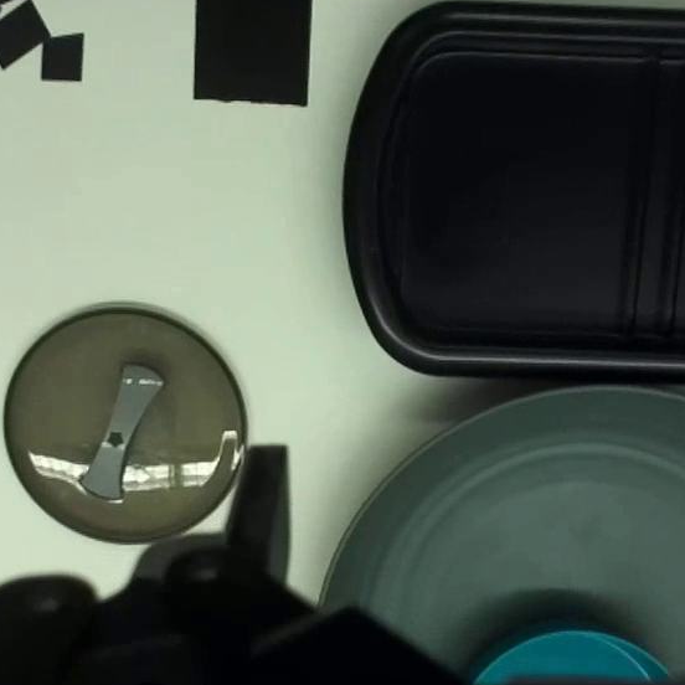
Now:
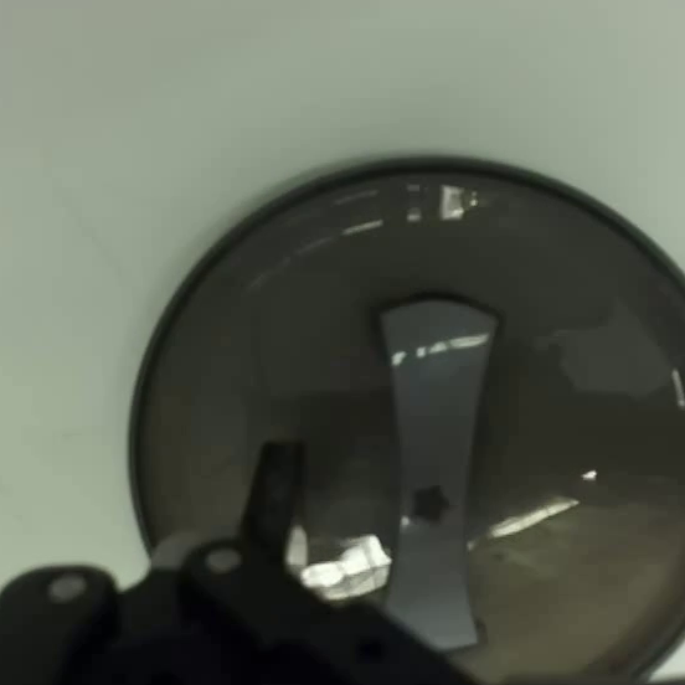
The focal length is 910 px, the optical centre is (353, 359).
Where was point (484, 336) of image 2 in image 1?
[162, 382]
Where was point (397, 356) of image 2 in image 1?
[127, 380]
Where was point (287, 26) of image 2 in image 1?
[129, 244]
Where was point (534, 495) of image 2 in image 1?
[165, 446]
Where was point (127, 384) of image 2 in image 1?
[21, 352]
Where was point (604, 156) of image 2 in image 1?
[229, 332]
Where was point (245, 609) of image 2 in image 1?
on the gripper
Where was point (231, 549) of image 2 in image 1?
on the gripper
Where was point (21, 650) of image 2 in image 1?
on the gripper
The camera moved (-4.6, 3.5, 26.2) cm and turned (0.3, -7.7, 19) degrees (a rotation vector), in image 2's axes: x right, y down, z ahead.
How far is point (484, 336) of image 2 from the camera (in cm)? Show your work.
Same point in image 1: (162, 382)
Lens distortion: small
Corrected for the turn = (162, 382) rotated by (-0.3, 7.7, -19) degrees = (303, 426)
Parallax in x = 303 - 484 = -181 px
Pixels from centre = 303 - 353 = -50 px
Depth = (focal length * move right - pixels from centre * move ahead) / parallax = (910 * (-4.6) - (-50) * 26.2) / (-181) = (-4186 - (-1310)) / (-181) = -2876 / (-181) = 15.9 cm
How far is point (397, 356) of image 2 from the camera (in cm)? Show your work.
Same point in image 1: (127, 380)
Lens distortion: small
Corrected for the turn = (127, 380) rotated by (-0.3, 7.7, -19) degrees = (270, 435)
Parallax in x = 270 - 397 = -127 px
Pixels from centre = 270 - 353 = -83 px
Depth = (focal length * move right - pixels from centre * move ahead) / parallax = (910 * (-4.6) - (-83) * 26.2) / (-127) = (-4186 - (-2174.6)) / (-127) = -2011.4 / (-127) = 15.8 cm
